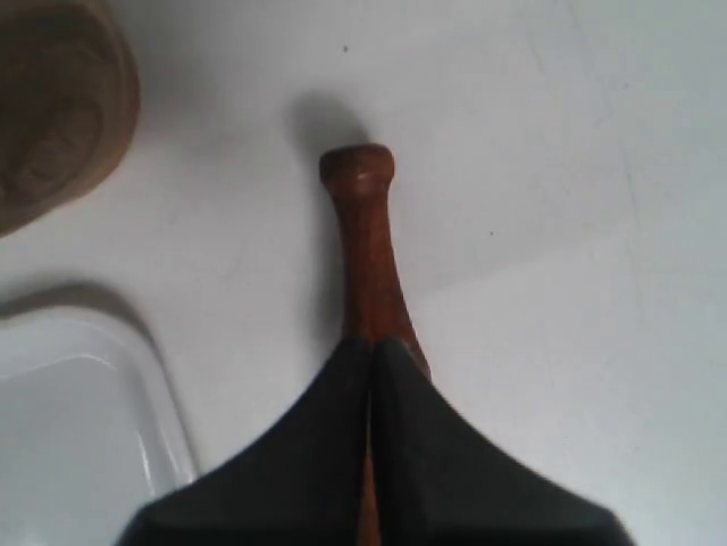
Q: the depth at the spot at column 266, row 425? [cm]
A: 19 cm
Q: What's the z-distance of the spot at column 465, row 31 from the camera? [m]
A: 0.19 m
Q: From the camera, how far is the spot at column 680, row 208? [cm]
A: 19 cm
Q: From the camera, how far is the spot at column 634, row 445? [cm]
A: 20 cm
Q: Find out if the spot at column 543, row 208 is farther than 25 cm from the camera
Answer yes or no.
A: no
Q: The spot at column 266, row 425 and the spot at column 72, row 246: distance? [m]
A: 0.09 m
